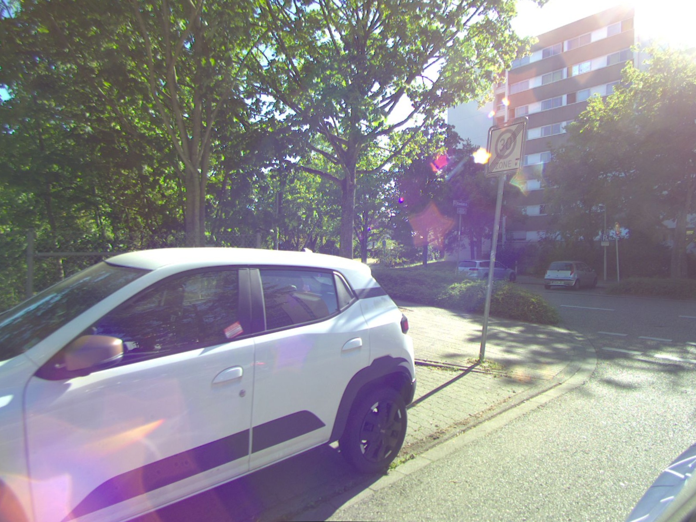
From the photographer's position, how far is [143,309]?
3121 millimetres

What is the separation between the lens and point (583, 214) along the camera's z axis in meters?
32.0

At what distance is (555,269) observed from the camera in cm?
2267

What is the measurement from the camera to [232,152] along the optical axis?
23.2ft

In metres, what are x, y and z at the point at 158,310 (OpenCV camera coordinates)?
(-1.42, 0.36, 3.19)

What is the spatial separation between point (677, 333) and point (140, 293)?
32.8 feet

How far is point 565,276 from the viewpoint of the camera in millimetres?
22270

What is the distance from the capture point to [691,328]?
932cm

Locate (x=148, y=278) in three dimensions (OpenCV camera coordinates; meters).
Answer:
(-1.00, 0.08, 2.12)

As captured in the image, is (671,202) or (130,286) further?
(671,202)

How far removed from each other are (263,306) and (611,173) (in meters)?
23.1

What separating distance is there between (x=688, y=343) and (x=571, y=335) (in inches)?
69.5

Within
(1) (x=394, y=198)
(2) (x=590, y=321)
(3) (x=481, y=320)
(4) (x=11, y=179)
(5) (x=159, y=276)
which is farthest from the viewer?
(1) (x=394, y=198)

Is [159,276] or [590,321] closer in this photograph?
[159,276]

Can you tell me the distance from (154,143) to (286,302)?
13.2 feet

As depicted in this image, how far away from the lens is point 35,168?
7112 mm

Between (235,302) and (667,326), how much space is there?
9897 millimetres

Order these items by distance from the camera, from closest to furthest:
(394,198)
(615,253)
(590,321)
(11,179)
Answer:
1. (11,179)
2. (590,321)
3. (615,253)
4. (394,198)

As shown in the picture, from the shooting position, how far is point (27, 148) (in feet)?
27.3

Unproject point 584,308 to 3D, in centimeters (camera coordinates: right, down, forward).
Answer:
(673, 131, 1261)

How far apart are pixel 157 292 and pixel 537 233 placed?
54.2 m

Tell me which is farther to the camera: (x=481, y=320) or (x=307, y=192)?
(x=307, y=192)

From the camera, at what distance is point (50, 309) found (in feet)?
6.86
